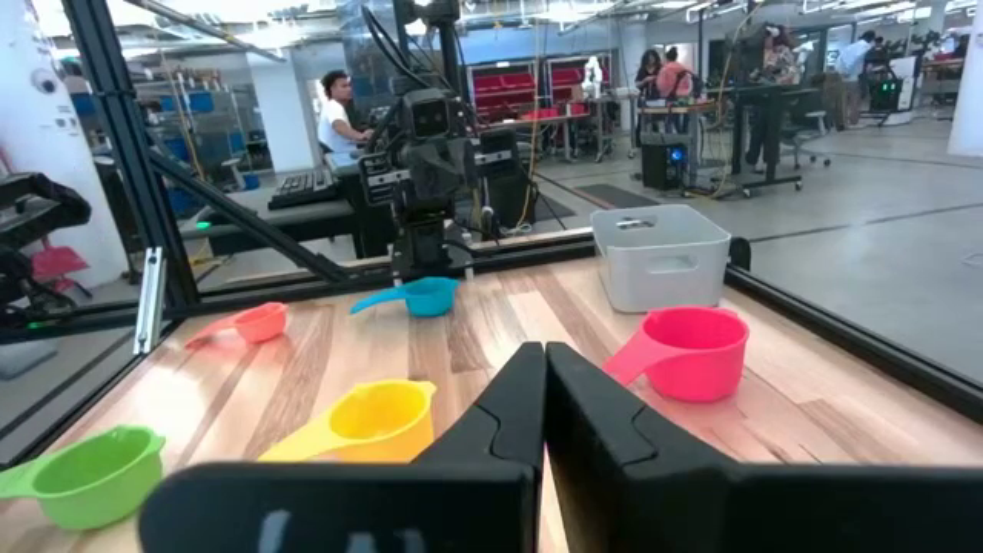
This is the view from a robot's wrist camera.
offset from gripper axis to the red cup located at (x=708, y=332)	Right: 0.171 metres, down: 0.137 metres
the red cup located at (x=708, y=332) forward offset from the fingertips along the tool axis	0.295 metres
